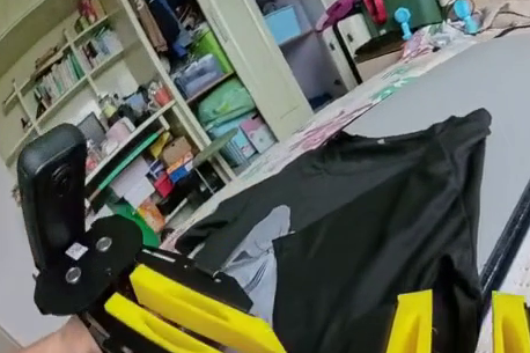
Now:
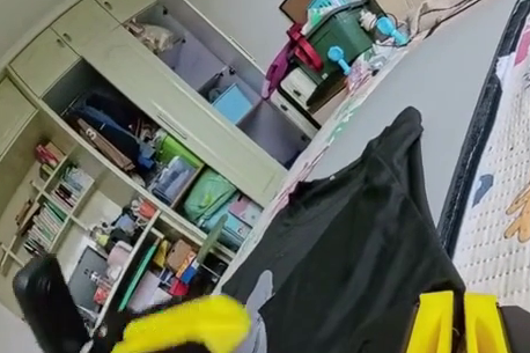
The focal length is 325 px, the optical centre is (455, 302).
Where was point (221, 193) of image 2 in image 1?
[239, 106]
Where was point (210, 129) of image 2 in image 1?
[252, 39]
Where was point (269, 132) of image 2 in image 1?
[306, 64]
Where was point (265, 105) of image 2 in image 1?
[313, 37]
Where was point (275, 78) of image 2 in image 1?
[335, 15]
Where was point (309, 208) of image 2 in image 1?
[346, 161]
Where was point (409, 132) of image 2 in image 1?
[476, 131]
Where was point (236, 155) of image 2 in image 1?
[267, 75]
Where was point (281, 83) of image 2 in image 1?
[339, 23]
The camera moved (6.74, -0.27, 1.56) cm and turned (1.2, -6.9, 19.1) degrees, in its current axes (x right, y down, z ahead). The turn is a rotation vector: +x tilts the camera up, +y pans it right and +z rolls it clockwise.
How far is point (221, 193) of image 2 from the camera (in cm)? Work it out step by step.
In image 1: (239, 106)
Lens distortion: too large to triangulate
Depth by eye ~ 248.1 cm
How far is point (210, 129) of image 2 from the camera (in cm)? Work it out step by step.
In image 1: (252, 39)
Lens distortion: too large to triangulate
Depth by eye ~ 226.4 cm
